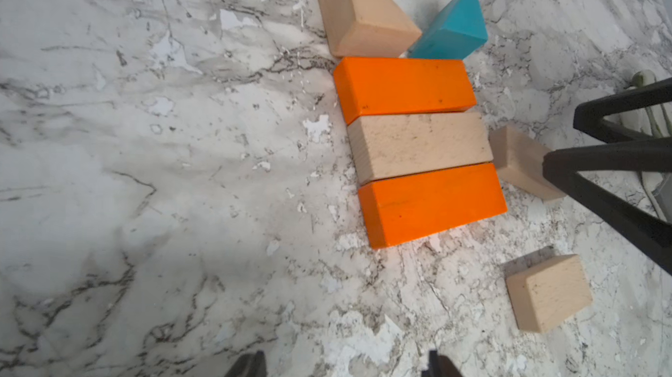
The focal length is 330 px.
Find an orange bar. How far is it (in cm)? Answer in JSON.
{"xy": [413, 206], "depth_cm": 16.0}
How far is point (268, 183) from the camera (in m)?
0.14
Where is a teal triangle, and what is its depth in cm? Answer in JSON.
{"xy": [456, 33], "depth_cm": 18.8}
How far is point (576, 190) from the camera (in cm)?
16.7
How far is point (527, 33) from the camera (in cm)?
28.5
